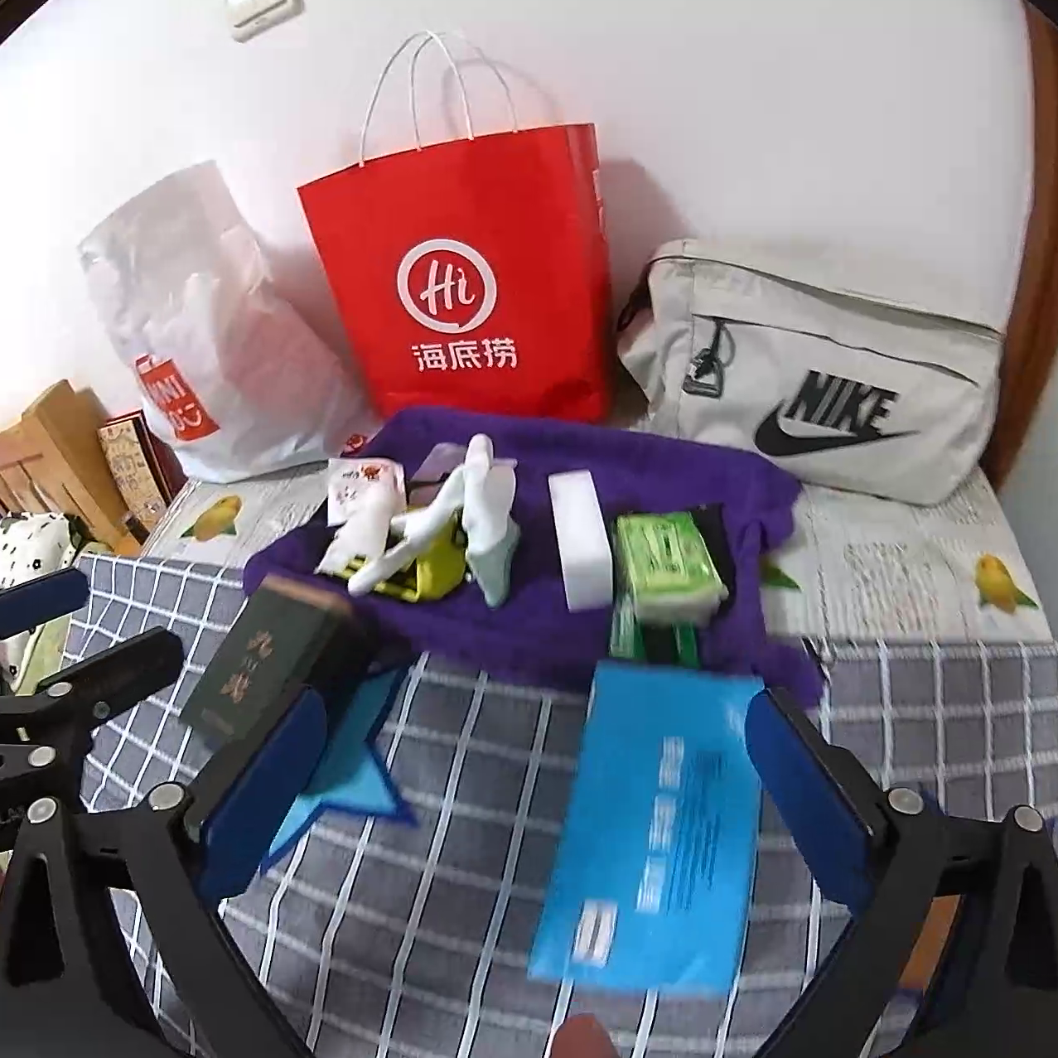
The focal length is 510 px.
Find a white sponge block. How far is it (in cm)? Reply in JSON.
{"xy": [582, 536], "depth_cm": 30.9}
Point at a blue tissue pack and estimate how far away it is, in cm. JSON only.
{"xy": [647, 902], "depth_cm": 16.7}
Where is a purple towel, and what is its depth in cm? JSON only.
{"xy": [527, 640], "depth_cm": 28.5}
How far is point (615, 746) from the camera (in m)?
0.219
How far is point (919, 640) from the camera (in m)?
0.264
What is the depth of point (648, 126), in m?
0.337
